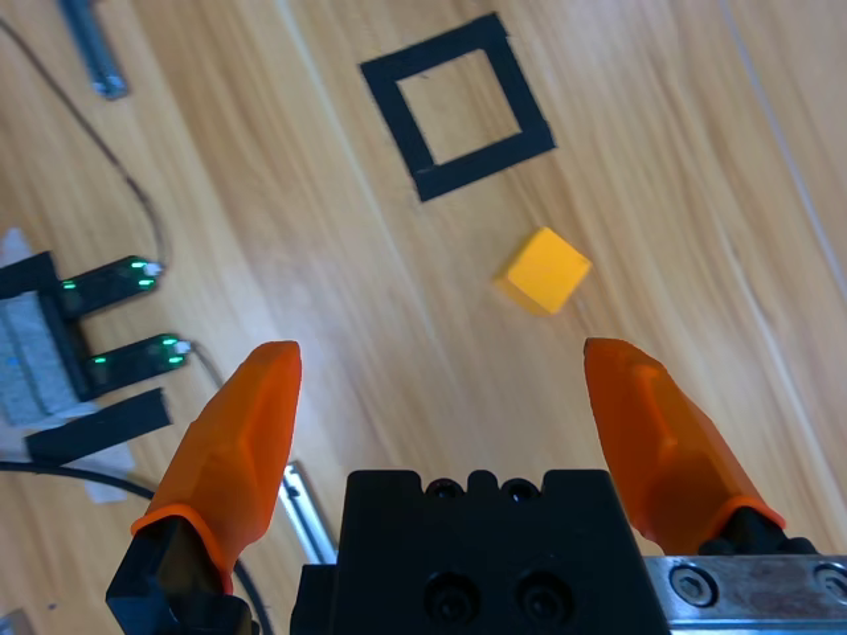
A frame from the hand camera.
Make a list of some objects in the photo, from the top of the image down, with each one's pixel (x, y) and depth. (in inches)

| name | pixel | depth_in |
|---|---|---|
| black tape strip | [485, 32] | 13.8 |
| black tape strip | [503, 61] | 13.8 |
| black tape square | [381, 74] | 13.5 |
| dark blue metal bar | [107, 80] | 12.4 |
| black tape strip | [416, 154] | 13.6 |
| black tape strip | [502, 155] | 13.8 |
| orange cube | [547, 270] | 12.3 |
| black tape strip | [144, 413] | 12.8 |
| metal rail | [302, 512] | 13.0 |

